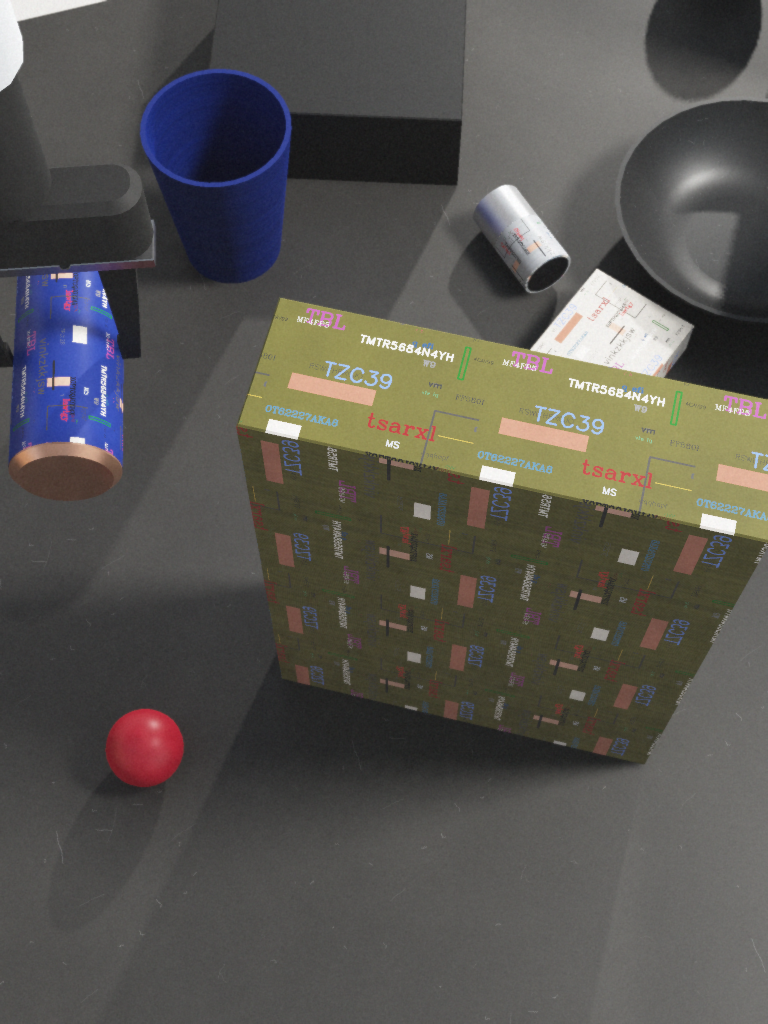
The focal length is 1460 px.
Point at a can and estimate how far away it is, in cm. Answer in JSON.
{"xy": [65, 388], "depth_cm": 68.5}
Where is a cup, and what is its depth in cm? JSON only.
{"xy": [215, 148], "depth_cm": 88.7}
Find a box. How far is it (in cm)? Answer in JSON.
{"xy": [357, 82], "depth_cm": 89.8}
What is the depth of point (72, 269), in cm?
64.1
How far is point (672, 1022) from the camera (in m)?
0.716
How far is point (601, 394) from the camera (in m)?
0.549
